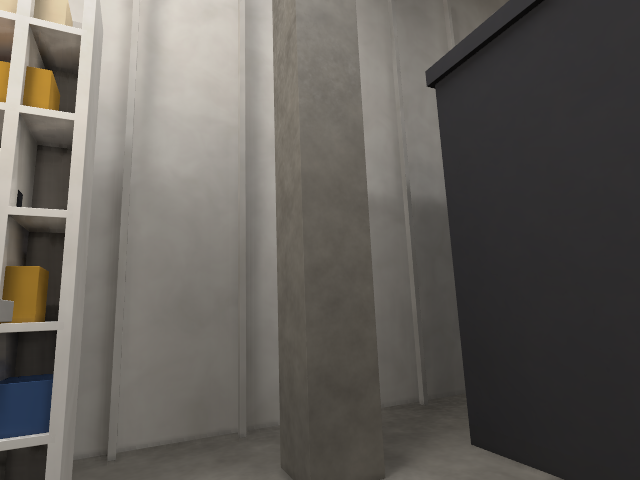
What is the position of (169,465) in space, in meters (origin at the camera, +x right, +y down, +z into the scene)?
(-0.840, 1.259, 2.161)

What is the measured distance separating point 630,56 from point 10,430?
9.562 feet

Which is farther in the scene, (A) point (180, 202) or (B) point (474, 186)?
(A) point (180, 202)

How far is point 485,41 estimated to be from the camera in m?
2.296

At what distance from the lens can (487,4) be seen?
4879 millimetres

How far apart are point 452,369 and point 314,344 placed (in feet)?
7.486

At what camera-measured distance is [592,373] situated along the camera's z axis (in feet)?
5.619

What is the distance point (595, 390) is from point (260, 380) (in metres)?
2.043

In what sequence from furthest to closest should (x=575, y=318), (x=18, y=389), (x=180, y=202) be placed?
(x=180, y=202) → (x=575, y=318) → (x=18, y=389)

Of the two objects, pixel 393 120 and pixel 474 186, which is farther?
pixel 393 120

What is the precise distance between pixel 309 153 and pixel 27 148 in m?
1.325

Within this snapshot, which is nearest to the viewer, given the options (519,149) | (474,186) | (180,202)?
(519,149)

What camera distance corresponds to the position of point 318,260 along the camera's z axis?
1.947 m

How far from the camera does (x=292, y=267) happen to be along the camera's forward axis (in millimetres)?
2042

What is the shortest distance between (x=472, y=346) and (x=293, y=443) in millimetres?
1181

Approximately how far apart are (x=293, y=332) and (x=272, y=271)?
1.099 meters

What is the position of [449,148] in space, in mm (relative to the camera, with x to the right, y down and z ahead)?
(859, -607, 2569)

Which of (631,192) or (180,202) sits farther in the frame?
(180,202)

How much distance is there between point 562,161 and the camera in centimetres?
187.6

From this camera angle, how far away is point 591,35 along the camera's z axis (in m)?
1.778

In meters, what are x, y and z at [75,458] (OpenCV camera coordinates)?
(-1.457, 1.302, 2.306)

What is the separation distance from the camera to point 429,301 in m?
3.646

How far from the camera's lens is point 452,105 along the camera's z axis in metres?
2.561
